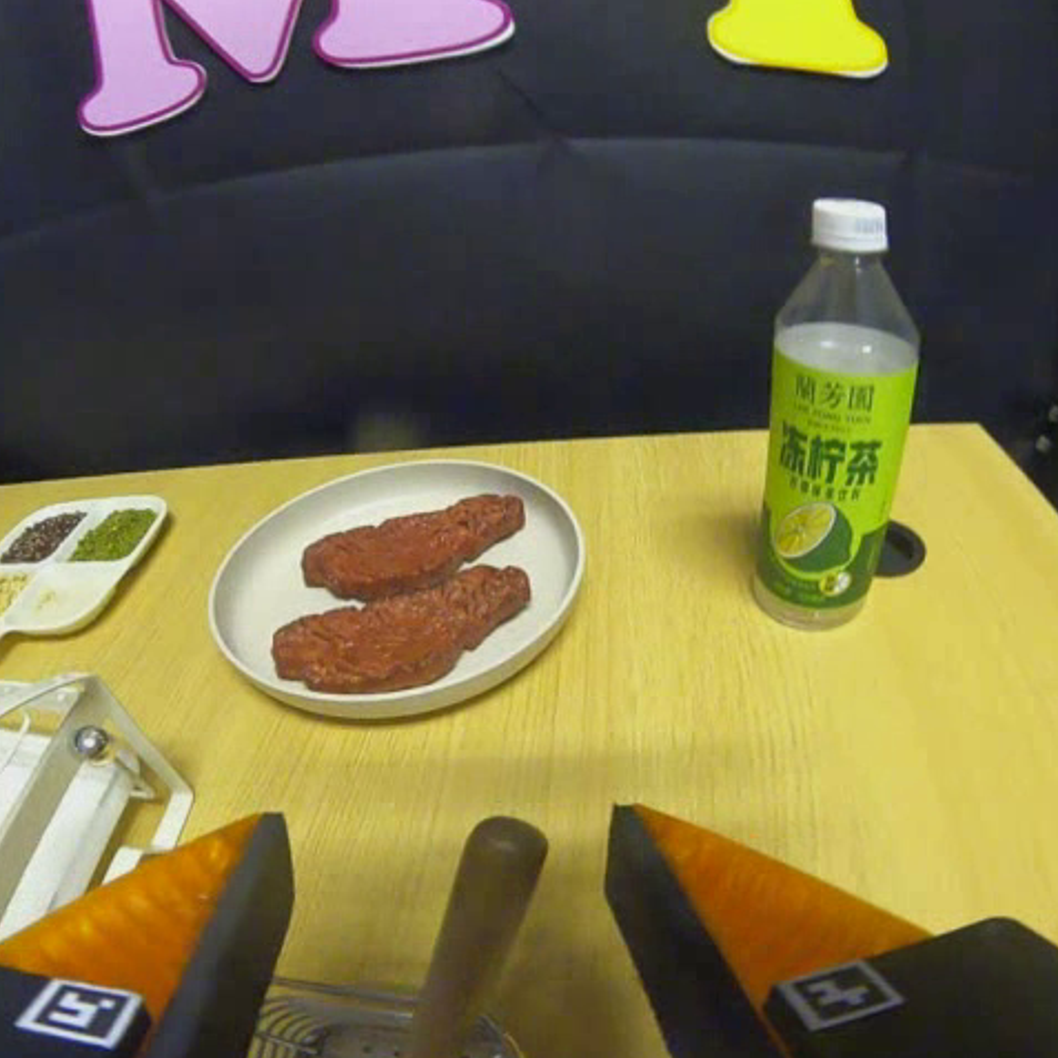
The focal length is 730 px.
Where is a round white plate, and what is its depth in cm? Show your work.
Pixel: (269, 586)
Endpoints: (217, 642), (581, 538)
Apparent span = √((581 − 217)² + (642 − 538)²) = 379 px
True span ≈ 19.2 cm
Depth = focal length × true span / apparent span = 730 × 19.2 / 379 = 37.0 cm
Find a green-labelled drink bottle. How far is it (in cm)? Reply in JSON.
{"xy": [839, 424], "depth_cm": 24.1}
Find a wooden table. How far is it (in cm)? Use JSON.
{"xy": [963, 746], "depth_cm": 21.9}
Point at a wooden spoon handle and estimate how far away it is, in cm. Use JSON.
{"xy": [464, 957], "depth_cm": 10.4}
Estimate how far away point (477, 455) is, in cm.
49.5
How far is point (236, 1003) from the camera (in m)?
0.087
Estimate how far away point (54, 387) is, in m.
0.592
